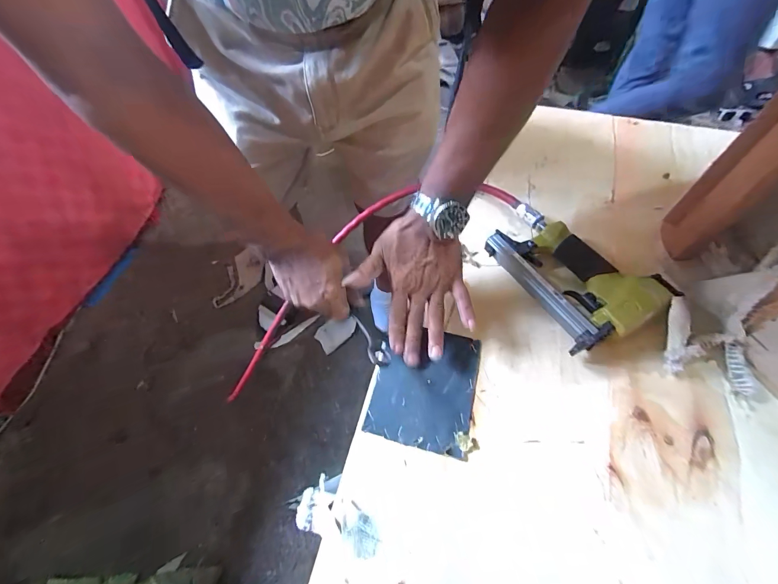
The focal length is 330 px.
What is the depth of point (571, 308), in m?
0.415
